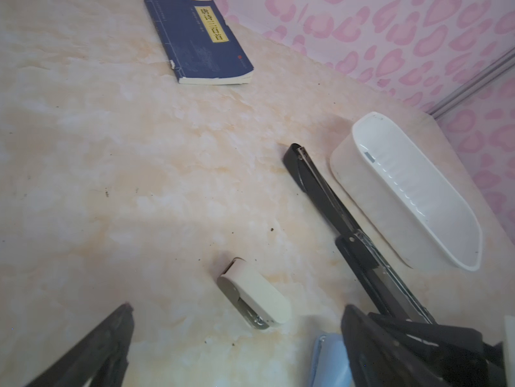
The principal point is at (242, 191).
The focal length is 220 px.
Prompt: How is the blue book positioned relative to the gripper's fingertips? Answer with x, y, z in meters, where the camera axes are x right, y down, z forward.
Response: (-0.047, -0.261, 0.257)

Prompt: Taking the point where the gripper's fingers meet when closed as the origin, give the x, y, z location of the small white stapler in meters along the camera axes, x right, y down, z forward.
Response: (0.023, 0.037, 0.088)

